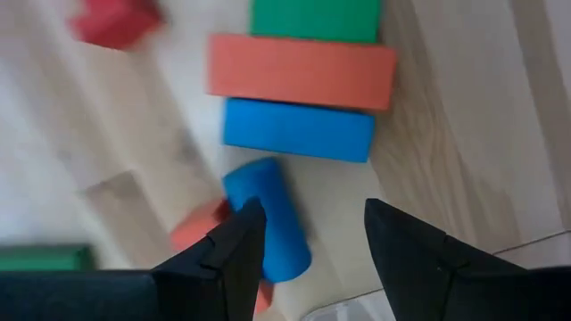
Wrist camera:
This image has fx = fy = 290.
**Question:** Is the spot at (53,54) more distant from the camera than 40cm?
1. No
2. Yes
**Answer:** 1. No

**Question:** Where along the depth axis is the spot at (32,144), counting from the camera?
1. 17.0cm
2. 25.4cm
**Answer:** 1. 17.0cm

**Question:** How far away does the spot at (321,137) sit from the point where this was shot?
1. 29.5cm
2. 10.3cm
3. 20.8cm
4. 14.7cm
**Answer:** 4. 14.7cm

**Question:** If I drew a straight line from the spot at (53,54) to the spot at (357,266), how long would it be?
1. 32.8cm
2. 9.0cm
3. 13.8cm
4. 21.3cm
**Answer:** 4. 21.3cm

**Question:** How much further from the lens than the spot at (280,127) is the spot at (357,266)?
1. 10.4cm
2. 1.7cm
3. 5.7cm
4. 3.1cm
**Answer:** 4. 3.1cm

